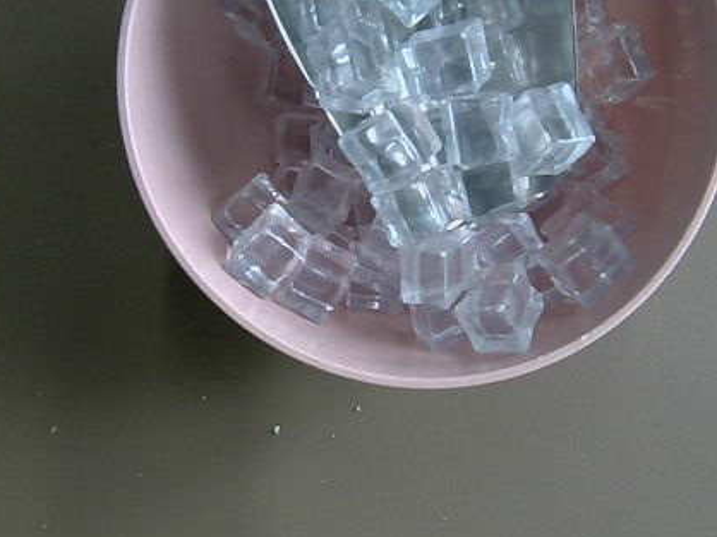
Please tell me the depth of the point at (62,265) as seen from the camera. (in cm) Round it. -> About 35 cm.
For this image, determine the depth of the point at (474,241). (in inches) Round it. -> About 11 in.
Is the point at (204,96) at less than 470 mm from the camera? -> Yes.
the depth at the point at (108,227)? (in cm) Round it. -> About 35 cm.
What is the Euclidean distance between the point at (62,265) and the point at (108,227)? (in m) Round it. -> About 0.03 m.
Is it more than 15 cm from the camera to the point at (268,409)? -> Yes.
